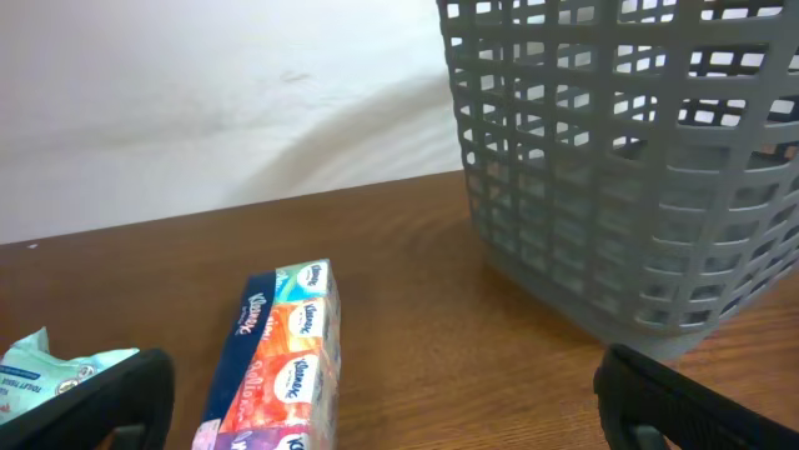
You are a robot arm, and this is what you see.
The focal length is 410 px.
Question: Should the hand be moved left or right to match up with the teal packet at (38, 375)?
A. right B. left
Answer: B

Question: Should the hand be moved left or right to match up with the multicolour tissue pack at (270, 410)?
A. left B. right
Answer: A

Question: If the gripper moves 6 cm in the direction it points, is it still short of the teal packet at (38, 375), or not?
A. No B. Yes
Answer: B

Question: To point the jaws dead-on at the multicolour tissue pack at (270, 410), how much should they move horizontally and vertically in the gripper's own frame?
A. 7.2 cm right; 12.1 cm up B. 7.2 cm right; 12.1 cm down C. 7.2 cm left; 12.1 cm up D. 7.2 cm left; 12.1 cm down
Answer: D

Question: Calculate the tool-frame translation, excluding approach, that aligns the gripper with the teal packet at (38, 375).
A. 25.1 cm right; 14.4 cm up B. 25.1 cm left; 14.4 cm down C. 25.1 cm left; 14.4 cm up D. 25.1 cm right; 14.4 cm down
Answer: B

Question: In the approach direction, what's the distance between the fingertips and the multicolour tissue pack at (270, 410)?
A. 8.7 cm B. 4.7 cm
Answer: A

